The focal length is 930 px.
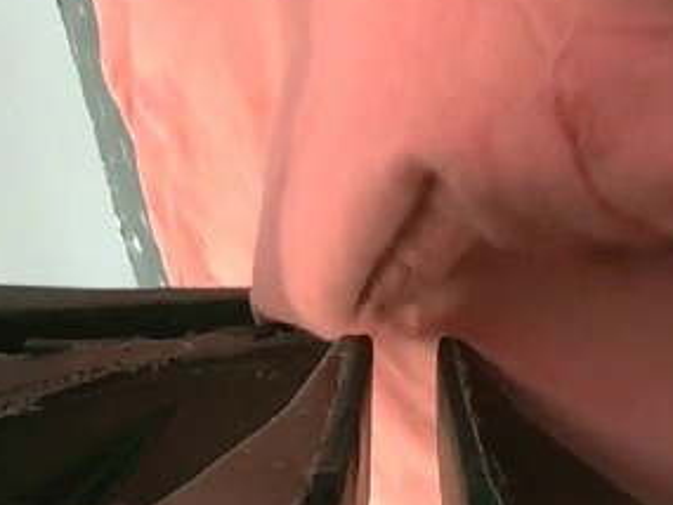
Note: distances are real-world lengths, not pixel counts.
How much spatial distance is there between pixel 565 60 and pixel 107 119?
369 millimetres

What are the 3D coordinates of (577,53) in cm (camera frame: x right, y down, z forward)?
(2.2, -1.8, 8.2)

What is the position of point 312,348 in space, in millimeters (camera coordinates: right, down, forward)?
(-4, 17, 165)

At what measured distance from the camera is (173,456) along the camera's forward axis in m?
0.154

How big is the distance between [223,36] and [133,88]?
11.8 centimetres

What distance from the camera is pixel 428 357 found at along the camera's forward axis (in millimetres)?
152

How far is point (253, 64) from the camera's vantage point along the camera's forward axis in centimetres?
18.8

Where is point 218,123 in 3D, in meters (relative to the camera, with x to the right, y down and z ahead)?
(-0.028, -0.031, 0.226)

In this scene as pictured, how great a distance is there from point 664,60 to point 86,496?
0.109 m

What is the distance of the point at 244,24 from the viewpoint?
186 mm

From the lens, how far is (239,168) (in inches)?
8.71

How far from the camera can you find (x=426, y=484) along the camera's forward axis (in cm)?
18.4

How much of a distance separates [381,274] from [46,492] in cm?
5.9

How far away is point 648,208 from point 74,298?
0.393ft

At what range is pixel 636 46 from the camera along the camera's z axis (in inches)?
3.01

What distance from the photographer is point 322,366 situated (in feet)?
0.426

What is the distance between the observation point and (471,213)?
0.349 feet

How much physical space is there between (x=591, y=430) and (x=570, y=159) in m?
0.034
